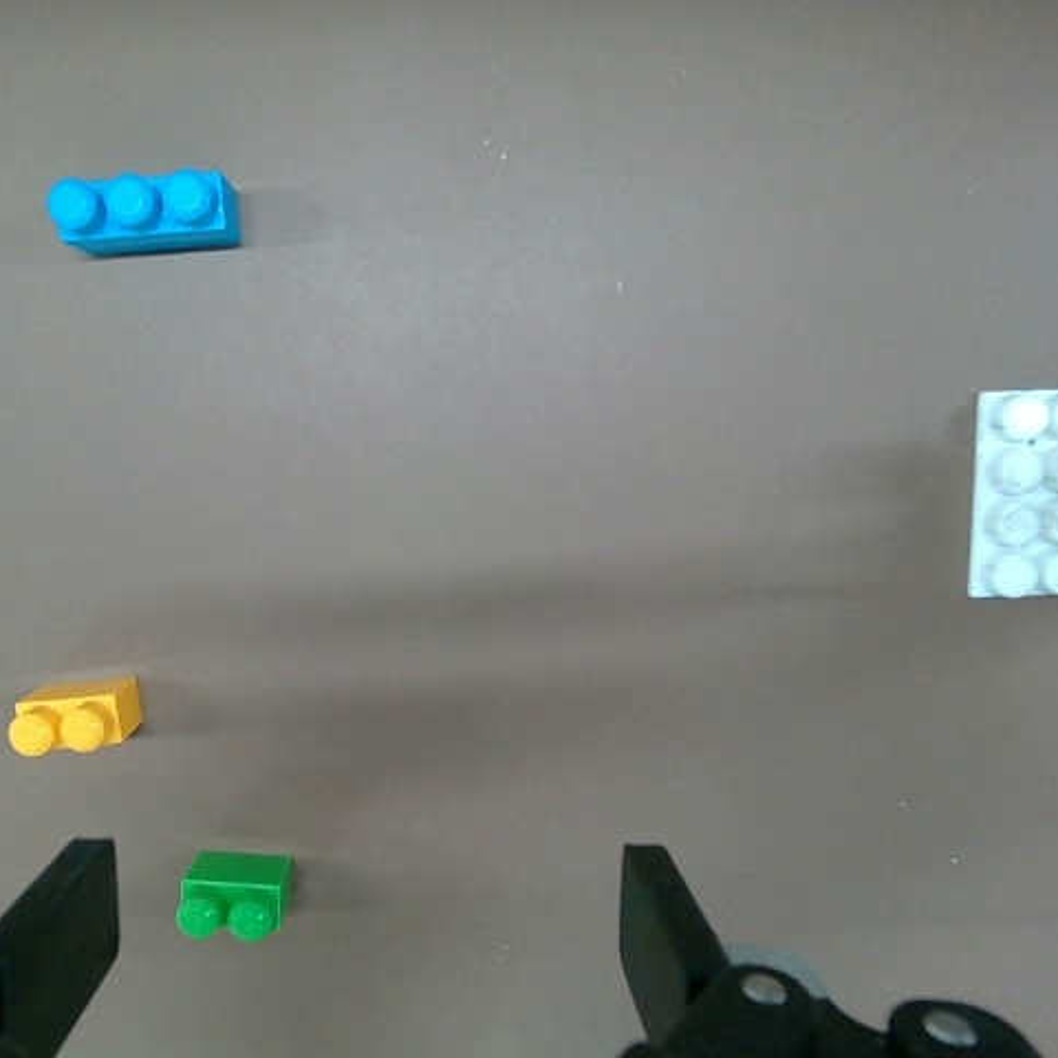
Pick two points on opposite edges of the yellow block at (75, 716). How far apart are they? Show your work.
Actual size ≈ 7.2 cm
Endpoints: (12, 723), (139, 710)
Apparent size = √((139 − 12)² + (723 − 710)²) = 128 px
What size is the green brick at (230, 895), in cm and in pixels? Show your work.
Actual size ≈ 6.5 cm
Endpoints: (181, 892), (286, 900)
Apparent size = √((286 − 181)² + (900 − 892)²) = 105 px
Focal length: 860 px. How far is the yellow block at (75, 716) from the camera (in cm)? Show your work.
Depth = focal length × actual size ÷ apparent size = 860 × 7.2 ÷ 128 = 48.4 cm
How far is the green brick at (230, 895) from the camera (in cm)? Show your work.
Depth = focal length × actual size ÷ apparent size = 860 × 6.5 ÷ 105 = 53.2 cm
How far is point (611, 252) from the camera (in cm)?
50.9
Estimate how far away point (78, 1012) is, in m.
0.178
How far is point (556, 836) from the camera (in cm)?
56.0
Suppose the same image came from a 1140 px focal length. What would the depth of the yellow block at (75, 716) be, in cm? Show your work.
Depth = focal length × actual size ÷ apparent size = 1140 × 7.2 ÷ 128 = 64.1 cm
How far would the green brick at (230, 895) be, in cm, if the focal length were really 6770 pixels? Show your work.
Depth = focal length × actual size ÷ apparent size = 6770 × 6.5 ÷ 105 = 419.1 cm
